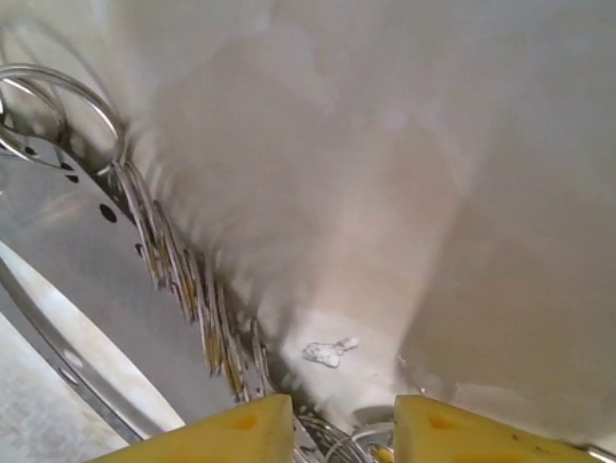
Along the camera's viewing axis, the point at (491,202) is 6.1 cm out.
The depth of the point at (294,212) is 8.0 cm.
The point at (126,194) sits 9.6 cm from the camera.
